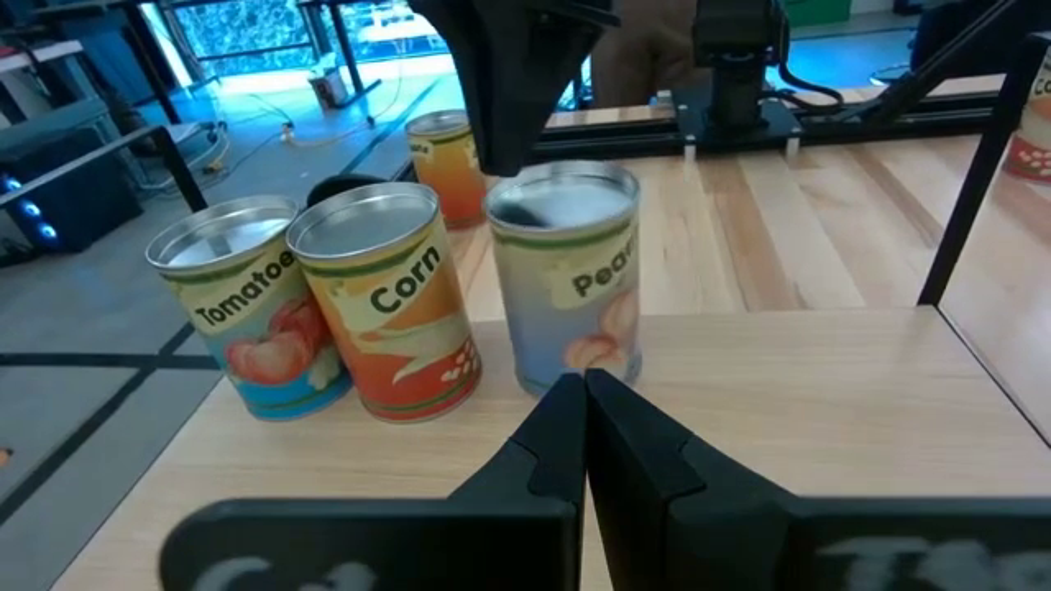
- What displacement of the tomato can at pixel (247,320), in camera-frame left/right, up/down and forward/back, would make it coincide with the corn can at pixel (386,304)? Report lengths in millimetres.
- right 68 mm / up 8 mm / back 15 mm
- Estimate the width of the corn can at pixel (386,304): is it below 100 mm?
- yep
